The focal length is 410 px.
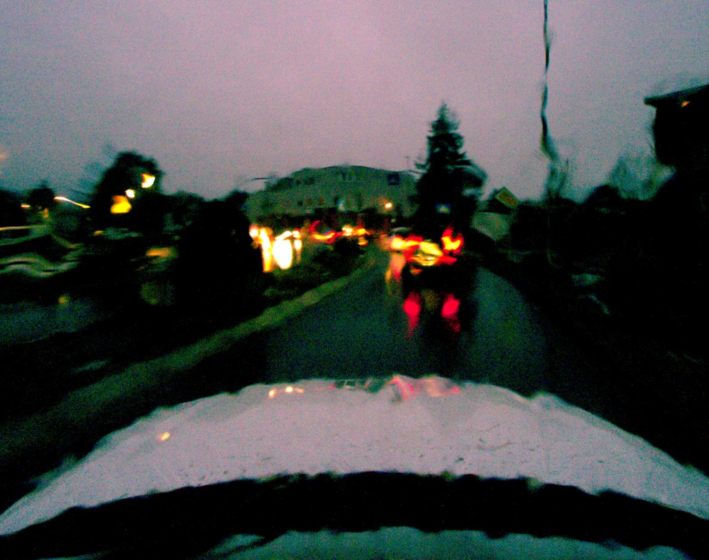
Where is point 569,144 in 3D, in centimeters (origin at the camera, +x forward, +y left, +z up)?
(1451, -799, 492)

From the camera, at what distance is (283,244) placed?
48.7 m

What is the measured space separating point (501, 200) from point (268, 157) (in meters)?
23.3

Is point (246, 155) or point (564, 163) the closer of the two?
point (564, 163)

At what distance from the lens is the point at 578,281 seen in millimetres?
9314

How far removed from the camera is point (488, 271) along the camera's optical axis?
16526 mm

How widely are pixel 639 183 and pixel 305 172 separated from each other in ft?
187

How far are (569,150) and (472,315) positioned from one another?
10.9 m

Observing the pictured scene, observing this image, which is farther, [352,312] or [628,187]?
[352,312]

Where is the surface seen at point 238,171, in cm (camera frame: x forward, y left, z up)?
(3374, 977, 904)

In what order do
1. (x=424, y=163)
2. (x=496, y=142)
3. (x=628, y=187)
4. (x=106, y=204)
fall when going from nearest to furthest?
1. (x=628, y=187)
2. (x=106, y=204)
3. (x=496, y=142)
4. (x=424, y=163)

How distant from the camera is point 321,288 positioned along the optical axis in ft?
31.6

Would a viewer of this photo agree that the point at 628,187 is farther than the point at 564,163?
No

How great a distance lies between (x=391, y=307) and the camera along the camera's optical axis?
8035 mm

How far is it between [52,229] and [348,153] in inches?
998

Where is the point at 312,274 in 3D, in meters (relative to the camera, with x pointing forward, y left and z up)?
(10.11, 1.02, 0.14)

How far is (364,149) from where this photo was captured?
28577 mm

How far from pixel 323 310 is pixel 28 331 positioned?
4.69 metres

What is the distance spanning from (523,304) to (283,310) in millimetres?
4654

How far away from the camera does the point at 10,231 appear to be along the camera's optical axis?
31.8 metres

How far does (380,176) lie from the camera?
6401 centimetres

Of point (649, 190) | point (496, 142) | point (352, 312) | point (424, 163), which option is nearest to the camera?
point (649, 190)

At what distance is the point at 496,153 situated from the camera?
15.5 meters
